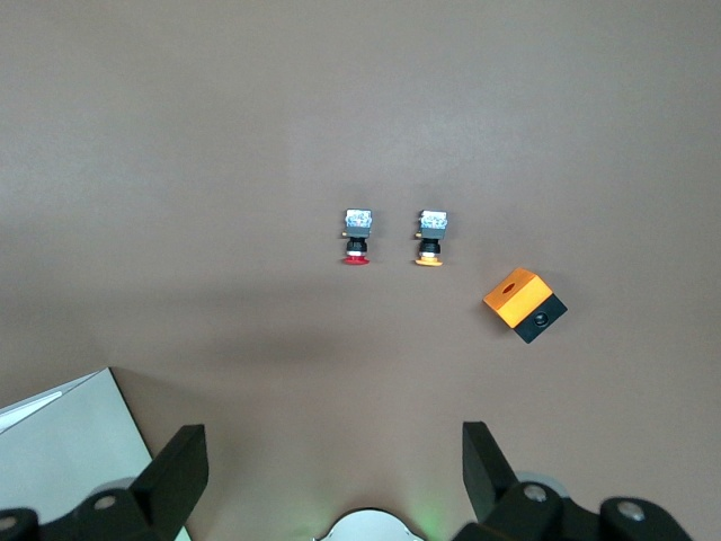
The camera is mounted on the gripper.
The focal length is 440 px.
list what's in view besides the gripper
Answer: red-capped button part, yellow-capped button part, orange and black block, pale panel-like object at lower left, white rounded object at bottom edge
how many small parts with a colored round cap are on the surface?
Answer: two
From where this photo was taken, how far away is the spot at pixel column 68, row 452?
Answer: ~53.7 cm.
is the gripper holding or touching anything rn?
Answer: no, nothing
